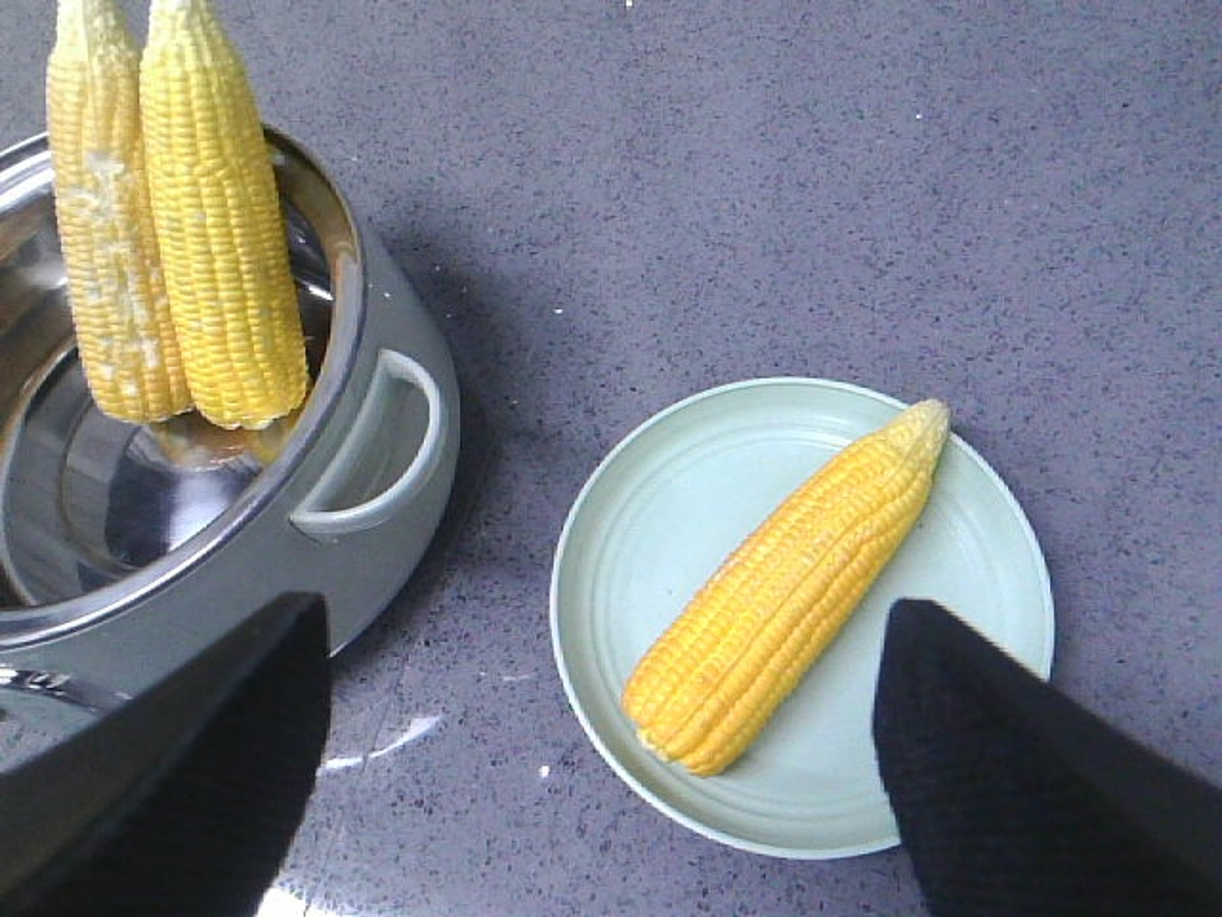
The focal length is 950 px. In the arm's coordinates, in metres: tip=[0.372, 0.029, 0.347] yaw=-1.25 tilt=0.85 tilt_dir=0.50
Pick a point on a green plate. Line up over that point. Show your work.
Green plate: pixel (631, 575)
Spot straight below the gripper: (738, 821)
Error right in the picture ≈ -0.042 m
Error up in the picture ≈ 0.099 m
Picture right, in the arm's axes = (cos(yaw), sin(yaw)) = (cos(-1.25), sin(-1.25)) = (0.315, -0.949)
Picture up, in the arm's axes = (-sin(yaw), cos(yaw)) = (0.949, 0.315)
Move = error right × picture right + error up × picture up = -0.042 × (0.315, -0.949) + 0.099 × (0.949, 0.315) = (0.081, 0.071) m
Goal = tip + move = (0.372, 0.029) + (0.081, 0.071) = (0.453, 0.100) m
Length of the move = √(0.081² + 0.071²) = 0.108 m
Already lined up (within 0.02 m)? 0.108 ≥ 0.02, so no
